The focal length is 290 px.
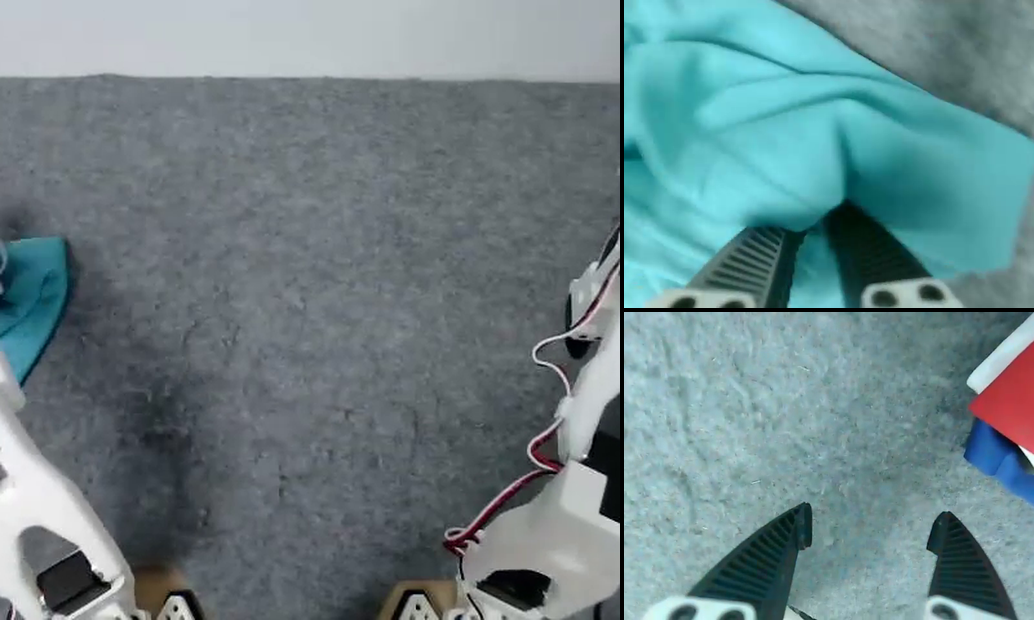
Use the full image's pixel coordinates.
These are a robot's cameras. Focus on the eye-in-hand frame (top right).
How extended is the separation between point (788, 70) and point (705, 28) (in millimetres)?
40

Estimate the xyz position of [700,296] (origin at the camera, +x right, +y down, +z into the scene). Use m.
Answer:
(-0.031, 0.034, 0.072)

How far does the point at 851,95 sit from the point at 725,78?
0.052 meters

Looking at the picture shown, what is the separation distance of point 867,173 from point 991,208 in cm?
4.7

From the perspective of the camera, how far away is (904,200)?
0.118 m

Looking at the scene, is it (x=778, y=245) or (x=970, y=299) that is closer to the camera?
(x=778, y=245)

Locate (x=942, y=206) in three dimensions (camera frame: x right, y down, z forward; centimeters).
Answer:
(4.4, 2.0, 11.5)

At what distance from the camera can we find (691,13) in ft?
0.398

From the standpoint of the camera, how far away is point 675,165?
0.125 m

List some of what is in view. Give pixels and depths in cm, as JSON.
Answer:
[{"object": "teal shirt", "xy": [817, 122], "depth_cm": 11.4}]

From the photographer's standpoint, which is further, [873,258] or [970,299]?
[970,299]

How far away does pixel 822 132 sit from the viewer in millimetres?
113

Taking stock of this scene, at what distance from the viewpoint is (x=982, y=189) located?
4.40 inches

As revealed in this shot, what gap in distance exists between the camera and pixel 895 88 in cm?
11.2

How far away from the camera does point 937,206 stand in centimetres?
11.5

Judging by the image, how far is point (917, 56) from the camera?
12.5cm

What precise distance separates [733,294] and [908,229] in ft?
0.236
